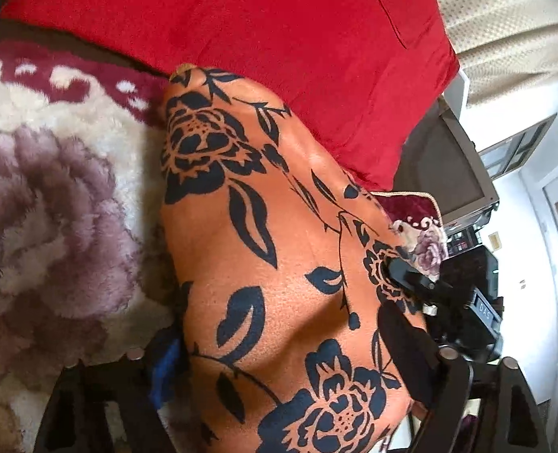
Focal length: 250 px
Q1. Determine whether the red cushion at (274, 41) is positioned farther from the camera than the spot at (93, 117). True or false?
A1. True

